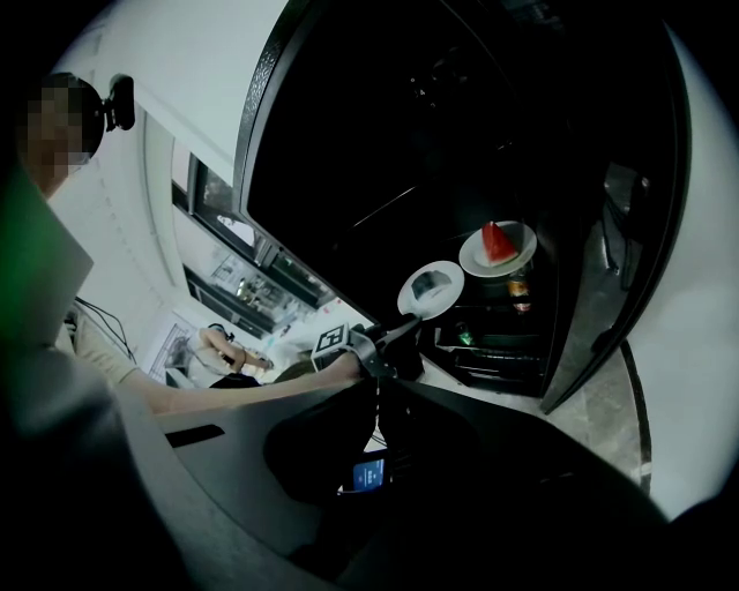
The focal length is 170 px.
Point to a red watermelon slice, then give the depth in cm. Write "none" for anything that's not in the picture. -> (498, 245), 24.9 centimeters
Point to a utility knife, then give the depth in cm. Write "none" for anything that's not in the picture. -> none
